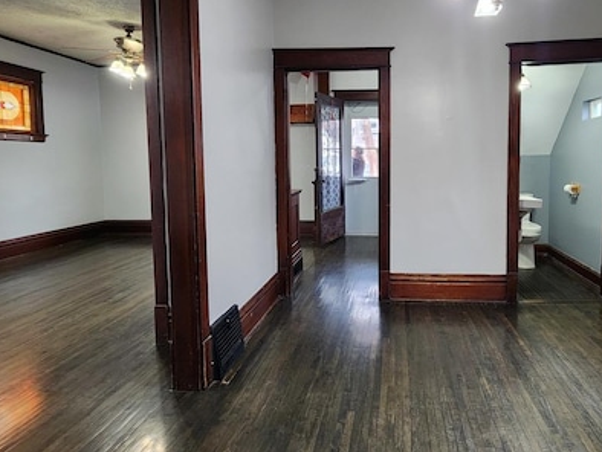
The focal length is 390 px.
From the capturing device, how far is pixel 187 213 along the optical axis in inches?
88.6

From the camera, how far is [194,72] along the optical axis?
2.16 meters

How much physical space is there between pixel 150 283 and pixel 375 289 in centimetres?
233

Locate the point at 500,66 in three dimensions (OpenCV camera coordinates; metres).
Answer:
(1.70, -1.36, 2.96)

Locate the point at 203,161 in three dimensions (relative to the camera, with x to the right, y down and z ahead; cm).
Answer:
(-52, -38, 232)

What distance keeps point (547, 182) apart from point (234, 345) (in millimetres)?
4084

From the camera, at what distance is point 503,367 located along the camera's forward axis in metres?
2.29

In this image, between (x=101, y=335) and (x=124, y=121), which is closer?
(x=101, y=335)

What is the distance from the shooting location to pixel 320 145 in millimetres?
5025

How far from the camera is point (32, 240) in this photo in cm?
602

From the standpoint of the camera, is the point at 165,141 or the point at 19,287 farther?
the point at 19,287

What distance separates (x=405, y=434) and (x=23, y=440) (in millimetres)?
1732

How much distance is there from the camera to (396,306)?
3379 mm

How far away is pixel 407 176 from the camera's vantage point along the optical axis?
132 inches

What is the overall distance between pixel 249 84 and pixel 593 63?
308 cm

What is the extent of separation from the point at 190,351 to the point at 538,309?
8.75ft

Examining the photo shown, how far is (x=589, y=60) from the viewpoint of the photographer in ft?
9.06

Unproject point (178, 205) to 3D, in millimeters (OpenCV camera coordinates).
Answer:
(-626, -127, 2255)

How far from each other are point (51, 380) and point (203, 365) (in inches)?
36.4

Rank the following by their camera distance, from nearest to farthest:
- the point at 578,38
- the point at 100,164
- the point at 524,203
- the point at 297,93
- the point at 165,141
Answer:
the point at 165,141, the point at 578,38, the point at 524,203, the point at 297,93, the point at 100,164

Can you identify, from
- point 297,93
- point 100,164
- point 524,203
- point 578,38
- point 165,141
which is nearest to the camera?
point 165,141

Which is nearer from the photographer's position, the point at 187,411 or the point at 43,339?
the point at 187,411

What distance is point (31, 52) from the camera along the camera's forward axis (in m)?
5.78
